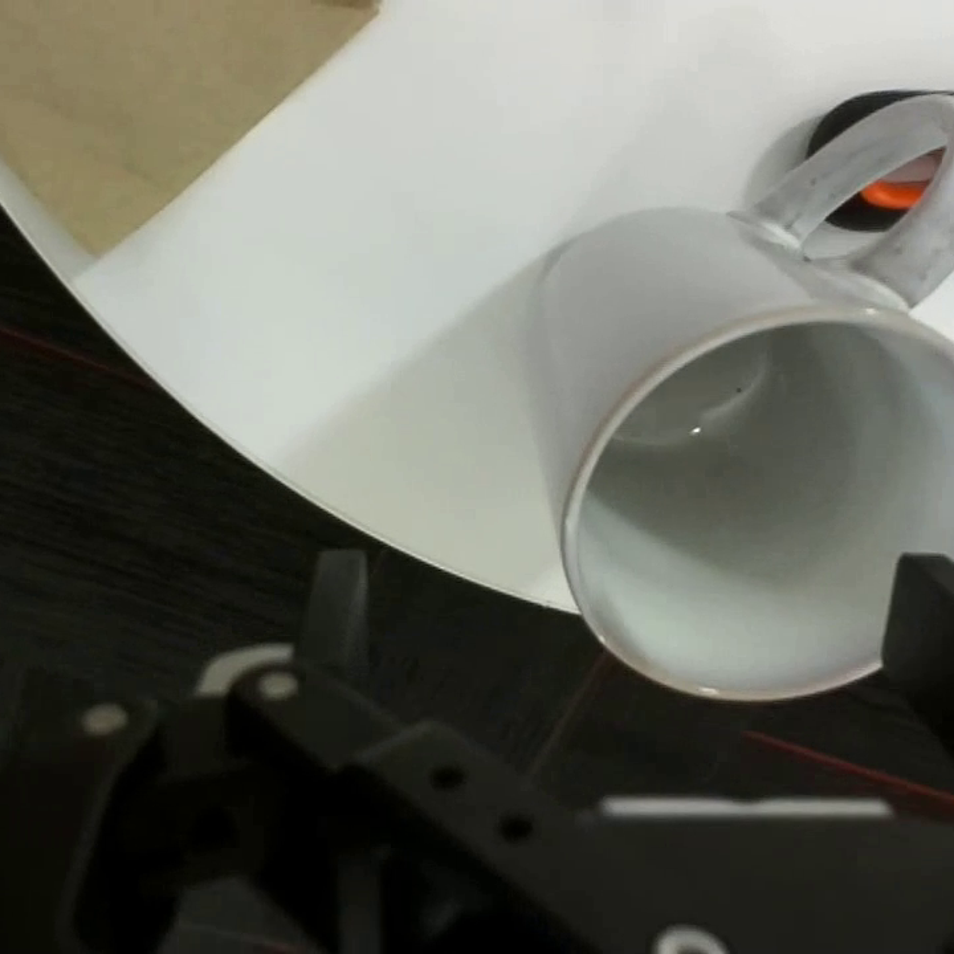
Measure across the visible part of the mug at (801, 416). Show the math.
Actual size ≈ 12.4 cm
Edges: (757, 202), (856, 677)
Size in pixels = √((856 − 757)² + (677 − 202)²) = 485 px
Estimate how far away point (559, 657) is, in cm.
125.4
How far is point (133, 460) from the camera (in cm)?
110.3
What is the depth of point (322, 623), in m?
0.132
